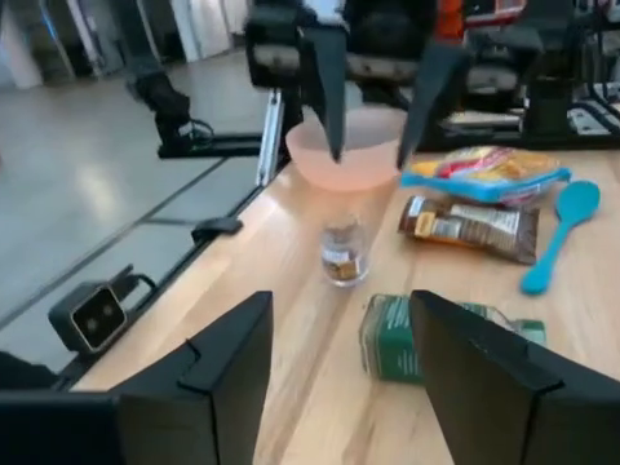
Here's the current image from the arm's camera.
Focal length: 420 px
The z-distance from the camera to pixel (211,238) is 19.4 inches.
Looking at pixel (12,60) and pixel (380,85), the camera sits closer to pixel (380,85).
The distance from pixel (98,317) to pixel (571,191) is 17.9 inches.
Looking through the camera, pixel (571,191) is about 16.6 inches away.
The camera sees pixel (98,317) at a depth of 13.2 inches.
